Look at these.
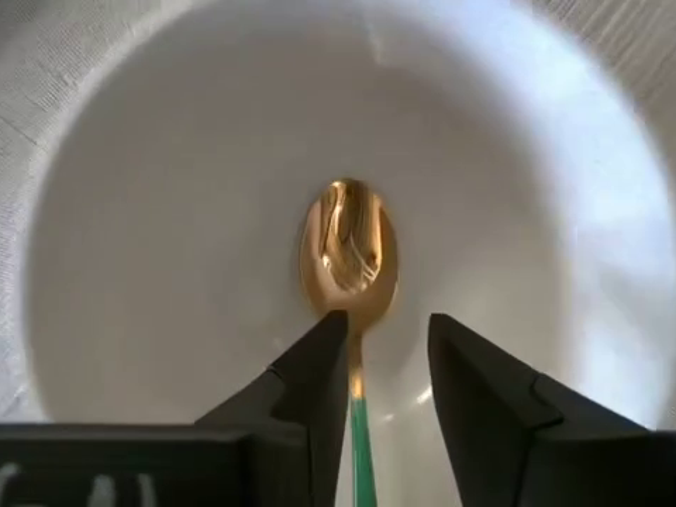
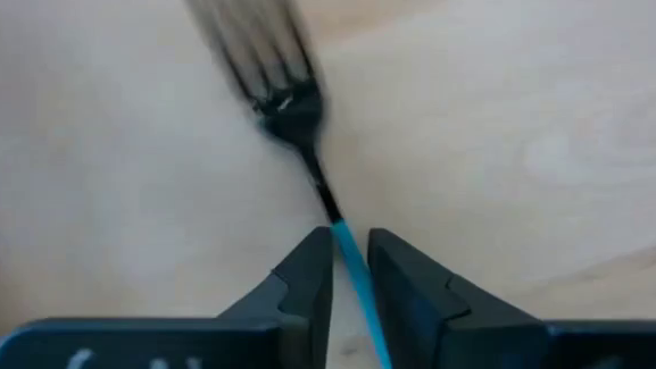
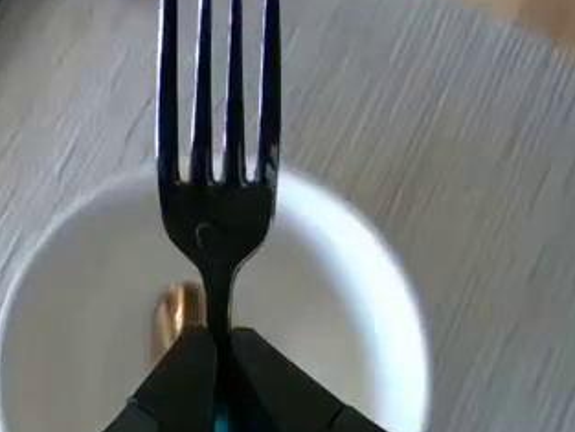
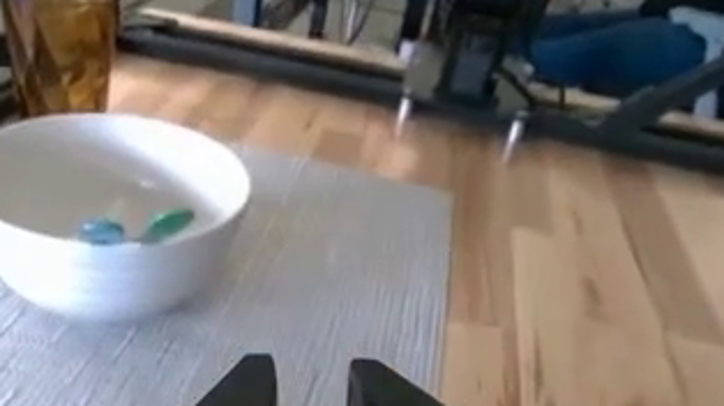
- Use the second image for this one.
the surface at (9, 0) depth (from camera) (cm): 9.7
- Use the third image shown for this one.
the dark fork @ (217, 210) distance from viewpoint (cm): 10.6
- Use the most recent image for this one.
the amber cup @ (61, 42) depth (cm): 55.2
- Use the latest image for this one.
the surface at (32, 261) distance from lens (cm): 32.5
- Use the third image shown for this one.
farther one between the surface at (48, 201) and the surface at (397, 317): surface at (48, 201)
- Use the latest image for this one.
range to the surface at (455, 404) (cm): 38.0
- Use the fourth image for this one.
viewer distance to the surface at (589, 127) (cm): 76.9
